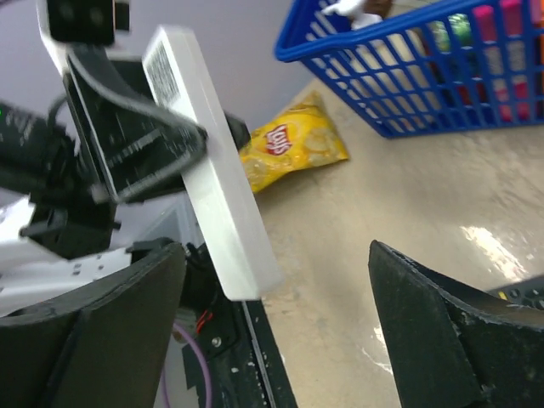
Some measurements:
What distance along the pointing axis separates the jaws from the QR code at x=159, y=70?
The QR code at x=159, y=70 is 9.0cm ahead.
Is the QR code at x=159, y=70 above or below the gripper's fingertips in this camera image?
The QR code at x=159, y=70 appears above the gripper's fingertips in the camera image.
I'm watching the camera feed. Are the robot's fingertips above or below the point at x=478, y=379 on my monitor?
In the photo, the robot's fingertips are above the point at x=478, y=379.
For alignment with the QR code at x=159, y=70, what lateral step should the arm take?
6.3cm to the left or so.
